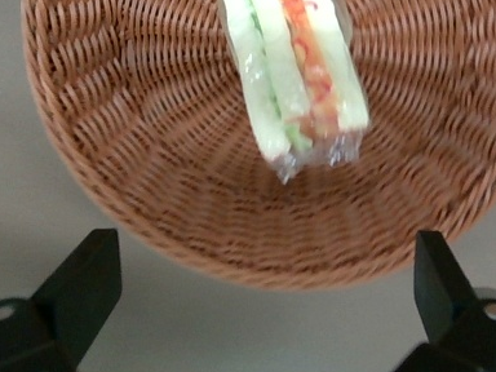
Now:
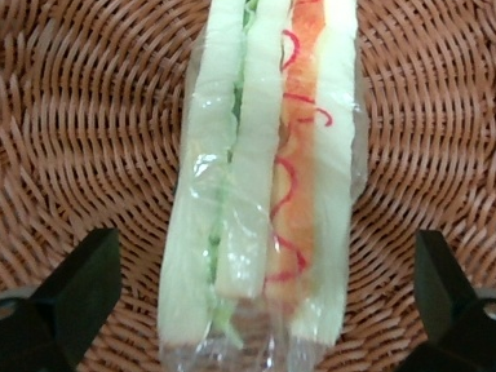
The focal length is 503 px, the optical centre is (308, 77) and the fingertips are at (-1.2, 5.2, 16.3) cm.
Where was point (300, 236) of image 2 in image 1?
[321, 74]
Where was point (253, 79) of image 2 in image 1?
[260, 4]
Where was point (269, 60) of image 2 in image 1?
out of view
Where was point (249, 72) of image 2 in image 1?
[256, 1]
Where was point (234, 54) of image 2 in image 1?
out of view
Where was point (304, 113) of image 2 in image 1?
[298, 8]
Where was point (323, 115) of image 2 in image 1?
[310, 4]
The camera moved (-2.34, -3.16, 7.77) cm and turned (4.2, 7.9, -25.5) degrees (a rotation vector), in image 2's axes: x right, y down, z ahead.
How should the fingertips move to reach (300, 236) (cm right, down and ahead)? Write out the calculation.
In image 1: (321, 74)
Lens distortion: small
Corrected for the turn = (321, 74) rotated by (-4.2, -7.9, 25.5) degrees = (245, 101)
Parallax in y = 101 − 236 = -135 px
Pixels from centre = 101 − 77 = 24 px
Depth = (focal length × move down − pixels from centre × move ahead) ÷ parallax = (503 × (-3.16) − 24 × 7.77) ÷ (-135) = (-1589.48 − 186.48) ÷ (-135) = -1775.96 ÷ (-135) = 13.2 cm
Right of the camera = (x − centre x) × depth ÷ focal length = (300 − 308) × 13.2 ÷ 503 = -0.2 cm
Down from the camera = (y − centre y) × depth ÷ focal length = (236 − 77) × 13.2 ÷ 503 = 4.2 cm
From the fingertips = (right, down, depth) − fingertips = (-0.2, 4.2, 13.2) − (-1.2, 5.2, 16.3) = (1.0, -1.0, -3.1) cm
Would the fingertips close on that exact spot? maybe
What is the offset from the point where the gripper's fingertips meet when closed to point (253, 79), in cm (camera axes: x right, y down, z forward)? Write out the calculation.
In image 1: (260, 4)
Lens distortion: small
Corrected for the turn = (260, 4) rotated by (-4.2, -7.9, 25.5) degrees = (220, 10)
Parallax in y = 10 − 79 = -69 px
Pixels from centre = 10 − 77 = -67 px
Depth = (focal length × move down − pixels from centre × move ahead) ÷ parallax = (503 × (-3.16) − (-67) × 7.77) ÷ (-69) = (-1589.48 − (-520.59)) ÷ (-69) = -1068.89 ÷ (-69) = 15.5 cm
Right of the camera = (x − centre x) × depth ÷ focal length = (253 − 308) × 15.5 ÷ 503 = -1.7 cm
Down from the camera = (y − centre y) × depth ÷ focal length = (79 − 77) × 15.5 ÷ 503 = 0.1 cm
From the fingertips = (right, down, depth) − fingertips = (-1.7, 0.1, 15.5) − (-1.2, 5.2, 16.3) = (-0.5, -5.1, -0.8) cm
Would the fingertips close on that exact spot? no
